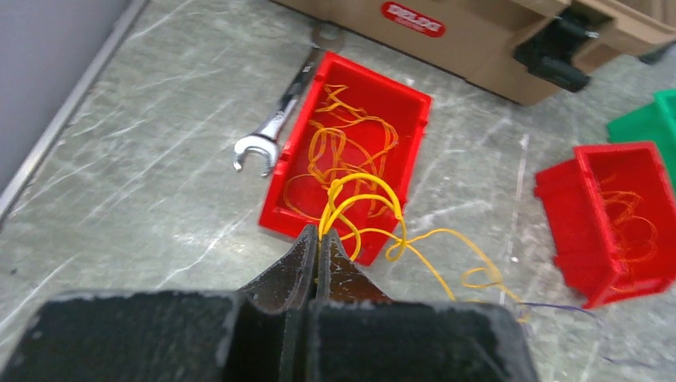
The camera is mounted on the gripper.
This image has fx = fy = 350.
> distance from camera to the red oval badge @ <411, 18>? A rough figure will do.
39 centimeters
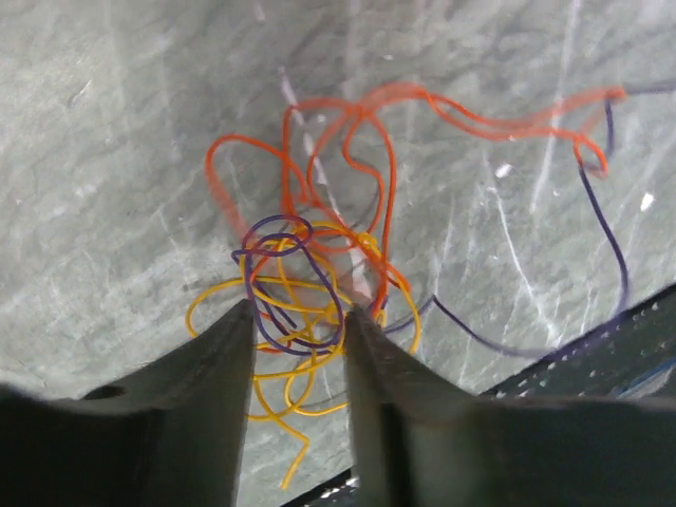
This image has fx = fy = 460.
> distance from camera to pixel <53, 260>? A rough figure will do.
17 centimeters
